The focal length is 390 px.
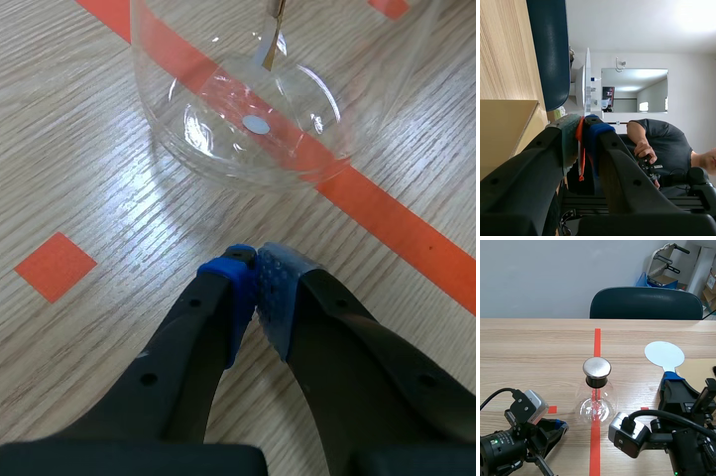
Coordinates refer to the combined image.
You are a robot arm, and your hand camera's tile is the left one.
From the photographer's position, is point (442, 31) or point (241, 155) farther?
point (442, 31)

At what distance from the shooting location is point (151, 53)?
0.590 ft

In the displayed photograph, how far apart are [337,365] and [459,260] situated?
0.091m

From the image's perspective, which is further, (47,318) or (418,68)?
(418,68)

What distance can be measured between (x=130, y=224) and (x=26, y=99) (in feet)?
0.251

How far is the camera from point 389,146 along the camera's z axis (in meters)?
0.169

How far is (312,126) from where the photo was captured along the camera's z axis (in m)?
0.170

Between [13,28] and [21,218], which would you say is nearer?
[21,218]

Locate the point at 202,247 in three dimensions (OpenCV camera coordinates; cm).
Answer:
(-1.3, 0.3, 14.1)

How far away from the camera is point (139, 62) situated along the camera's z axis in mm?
177

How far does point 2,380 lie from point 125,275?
4.9cm

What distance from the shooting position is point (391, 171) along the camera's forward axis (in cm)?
16.4

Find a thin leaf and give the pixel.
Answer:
(269, 41)

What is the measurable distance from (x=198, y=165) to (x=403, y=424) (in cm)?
11.8

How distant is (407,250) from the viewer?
14.8 cm

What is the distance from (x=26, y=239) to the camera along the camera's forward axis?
0.446 feet

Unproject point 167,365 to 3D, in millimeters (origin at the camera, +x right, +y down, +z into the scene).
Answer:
(-13, 23, 69)

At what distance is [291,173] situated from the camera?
0.158 metres
